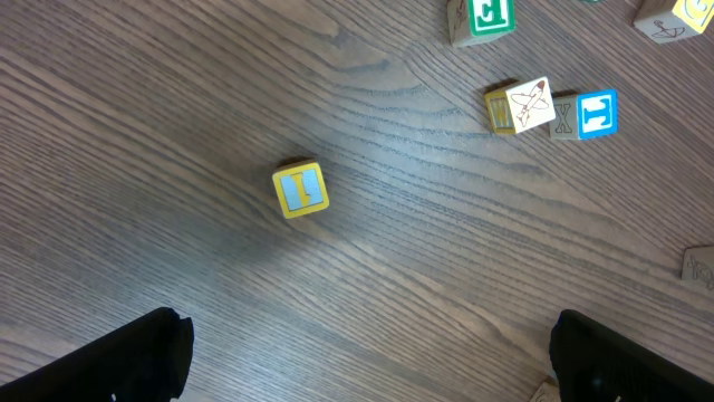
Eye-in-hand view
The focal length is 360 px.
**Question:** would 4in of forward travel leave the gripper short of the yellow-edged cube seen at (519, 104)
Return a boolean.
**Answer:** true

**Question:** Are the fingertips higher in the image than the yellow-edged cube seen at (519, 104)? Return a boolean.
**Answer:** False.

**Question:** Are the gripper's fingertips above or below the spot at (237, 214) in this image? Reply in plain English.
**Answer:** The gripper's fingertips appear below the spot at (237, 214) in the image.

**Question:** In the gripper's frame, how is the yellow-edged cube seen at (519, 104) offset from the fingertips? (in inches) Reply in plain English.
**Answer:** The hand-frame displacement from the fingertips to the yellow-edged cube seen at (519, 104) is 4.2in right, 1.0in up and 6.7in forward.

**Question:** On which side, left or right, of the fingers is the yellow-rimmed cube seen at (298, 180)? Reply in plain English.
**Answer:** Relative to the gripper, the yellow-rimmed cube seen at (298, 180) is on the left.

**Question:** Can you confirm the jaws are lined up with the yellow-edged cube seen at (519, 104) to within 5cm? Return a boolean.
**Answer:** false

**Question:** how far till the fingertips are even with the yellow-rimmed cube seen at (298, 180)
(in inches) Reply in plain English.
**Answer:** Projected onto the approach axis, the distance from the fingertips to the yellow-rimmed cube seen at (298, 180) comes to 5.4in.

